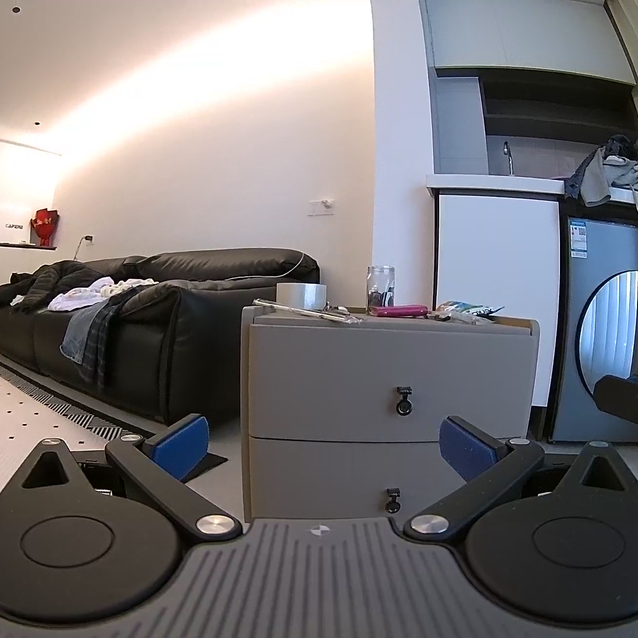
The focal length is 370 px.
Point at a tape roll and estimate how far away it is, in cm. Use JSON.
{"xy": [302, 296], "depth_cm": 65.4}
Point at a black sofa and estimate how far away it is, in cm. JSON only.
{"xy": [132, 334], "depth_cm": 115.1}
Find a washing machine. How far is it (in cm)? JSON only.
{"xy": [623, 344], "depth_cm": 96.5}
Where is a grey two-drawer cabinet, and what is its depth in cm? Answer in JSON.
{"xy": [387, 373], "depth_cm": 48.5}
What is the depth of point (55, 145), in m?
3.233
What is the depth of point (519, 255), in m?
1.154
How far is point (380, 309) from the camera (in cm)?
69.1
